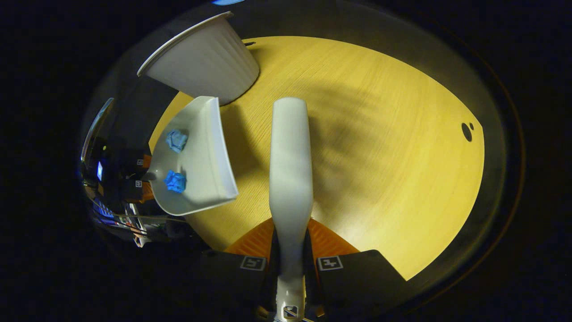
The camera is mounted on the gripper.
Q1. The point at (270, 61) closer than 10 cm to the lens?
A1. no

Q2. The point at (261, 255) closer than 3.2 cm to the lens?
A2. no

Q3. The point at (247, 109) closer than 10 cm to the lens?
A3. no

